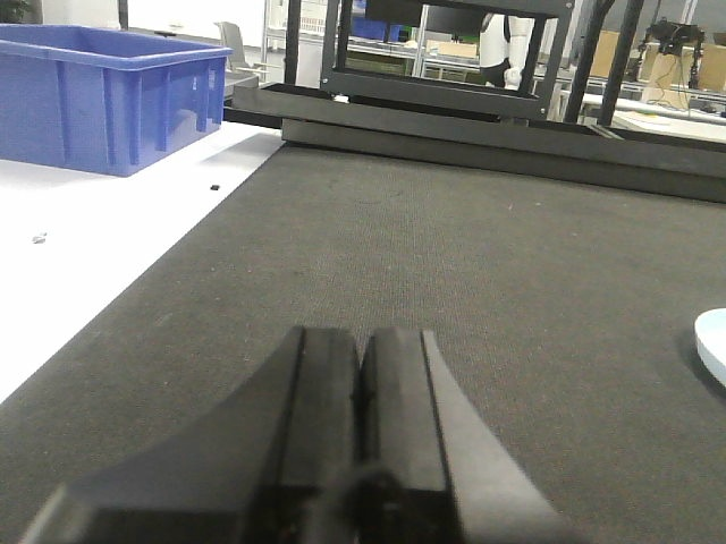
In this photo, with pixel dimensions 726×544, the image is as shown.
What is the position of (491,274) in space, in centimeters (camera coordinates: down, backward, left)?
(2.7, -55.6, -14.0)

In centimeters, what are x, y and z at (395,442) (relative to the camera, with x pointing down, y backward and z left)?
(2.8, -8.0, -0.6)

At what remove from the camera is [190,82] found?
2.893 feet

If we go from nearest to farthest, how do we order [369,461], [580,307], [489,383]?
[369,461] < [489,383] < [580,307]

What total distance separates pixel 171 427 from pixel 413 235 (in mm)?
376

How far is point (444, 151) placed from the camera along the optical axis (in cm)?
95.7

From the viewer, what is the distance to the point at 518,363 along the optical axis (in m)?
0.401

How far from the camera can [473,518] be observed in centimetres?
6.4

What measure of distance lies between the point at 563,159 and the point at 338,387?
3.058 ft

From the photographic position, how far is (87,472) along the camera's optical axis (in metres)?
0.324

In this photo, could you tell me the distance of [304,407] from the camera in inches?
3.44

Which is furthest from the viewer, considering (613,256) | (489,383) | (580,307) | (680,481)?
(613,256)

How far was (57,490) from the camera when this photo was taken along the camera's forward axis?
34.0 cm

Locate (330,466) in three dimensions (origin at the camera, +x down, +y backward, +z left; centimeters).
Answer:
(3.0, -7.6, 0.3)

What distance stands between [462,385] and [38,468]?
0.315m

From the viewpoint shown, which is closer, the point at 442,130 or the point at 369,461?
the point at 369,461

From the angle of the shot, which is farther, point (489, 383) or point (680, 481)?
point (489, 383)

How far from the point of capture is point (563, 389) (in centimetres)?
37.6

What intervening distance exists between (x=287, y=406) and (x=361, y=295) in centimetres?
39.6

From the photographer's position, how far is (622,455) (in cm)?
31.8

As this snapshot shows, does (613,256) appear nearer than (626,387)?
No

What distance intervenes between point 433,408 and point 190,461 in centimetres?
3.8

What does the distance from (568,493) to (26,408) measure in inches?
11.30
